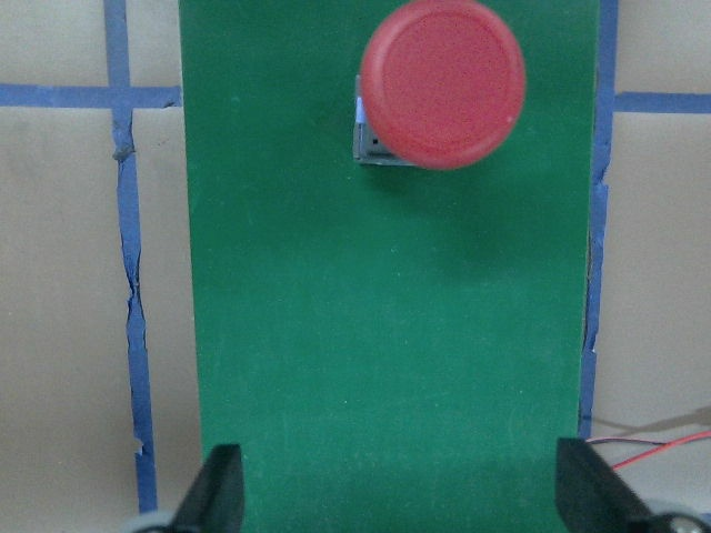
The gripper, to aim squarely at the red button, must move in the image up.
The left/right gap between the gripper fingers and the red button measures 1 cm right.
